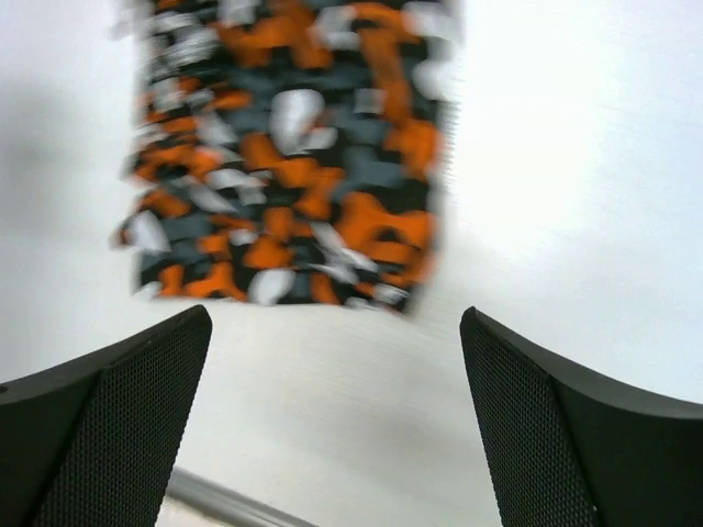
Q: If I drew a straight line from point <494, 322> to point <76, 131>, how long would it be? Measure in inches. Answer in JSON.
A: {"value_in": 16.4}
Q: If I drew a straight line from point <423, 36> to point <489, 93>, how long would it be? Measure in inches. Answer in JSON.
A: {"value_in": 2.6}
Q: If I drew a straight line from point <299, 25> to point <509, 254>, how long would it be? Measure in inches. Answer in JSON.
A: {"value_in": 9.4}
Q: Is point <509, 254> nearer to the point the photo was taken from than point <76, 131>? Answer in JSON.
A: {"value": true}
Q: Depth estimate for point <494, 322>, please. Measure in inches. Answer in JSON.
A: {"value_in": 5.1}
